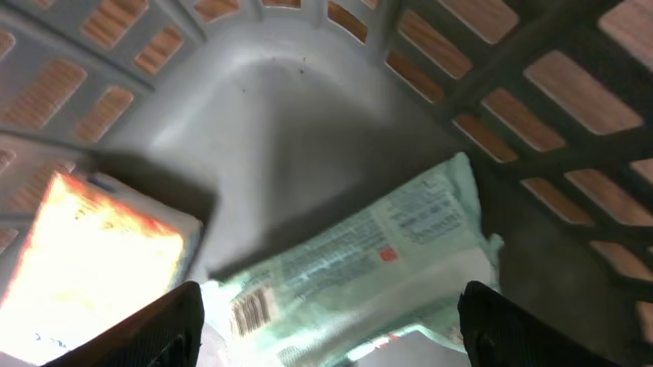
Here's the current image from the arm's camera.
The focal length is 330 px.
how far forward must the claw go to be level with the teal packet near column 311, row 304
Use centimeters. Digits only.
1.5

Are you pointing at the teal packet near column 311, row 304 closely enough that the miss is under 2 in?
yes

